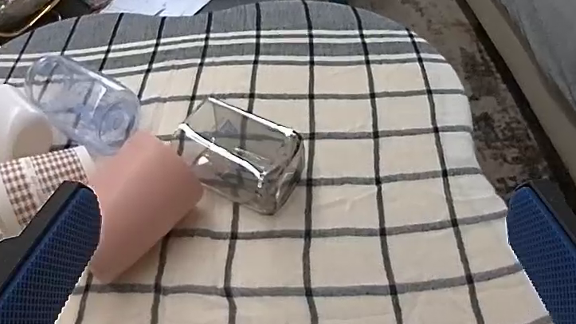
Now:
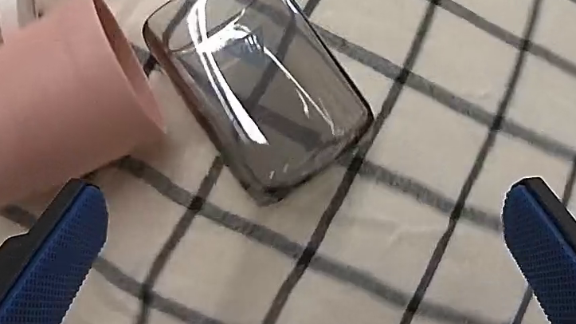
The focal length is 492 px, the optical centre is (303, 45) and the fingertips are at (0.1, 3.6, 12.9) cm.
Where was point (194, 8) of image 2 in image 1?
[189, 132]
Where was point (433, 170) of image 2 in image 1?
[352, 168]
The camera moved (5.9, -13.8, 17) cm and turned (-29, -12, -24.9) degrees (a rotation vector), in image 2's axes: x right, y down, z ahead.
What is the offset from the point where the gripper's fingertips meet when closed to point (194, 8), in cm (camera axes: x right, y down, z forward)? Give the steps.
In image 1: (189, 132)
Lens distortion: small
Without the rotation = (189, 132) rotated by (29, 12, 24.9) degrees = (319, -152)
Parallax in y = -152 − 8 = -160 px
Pixels from centre = -152 − 45 = -197 px
Depth = (focal length × move down − pixels from centre × move ahead) / parallax = (492 × (-13.8) − (-197) × 17) / (-160) = (-6789.6 − (-3349)) / (-160) = -3440.6 / (-160) = 21.5 cm
Right of the camera = (x − centre x) × depth / focal length = (194 − 303) × 21.5 / 492 = -4.8 cm
Down from the camera = (y − centre y) × depth / focal length = (8 − 45) × 21.5 / 492 = -1.6 cm
Offset = (right, down, depth) − fingertips = (-4.8, -1.6, 21.5) − (0.1, 3.6, 12.9) = (-4.9, -5.2, 8.6) cm
If I closed now, would that point be between the fingertips? no
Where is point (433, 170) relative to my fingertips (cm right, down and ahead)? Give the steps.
In image 1: (352, 168)
Lens distortion: small
Without the rotation = (352, 168) rotated by (29, 12, 24.9) degrees = (454, -46)
Parallax in y = -46 − 170 = -216 px
Pixels from centre = -46 − 45 = -91 px
Depth = (focal length × move down − pixels from centre × move ahead) / parallax = (492 × (-13.8) − (-91) × 17) / (-216) = (-6789.6 − (-1547)) / (-216) = -5242.6 / (-216) = 24.3 cm
Right of the camera ≈ 6.7 cm
Down from the camera ≈ 6.5 cm
Offset = (right, down, depth) − fingertips = (6.7, 6.5, 24.3) − (0.1, 3.6, 12.9) = (6.6, 2.9, 11.4) cm
If I closed now, would that point be between the fingertips? no
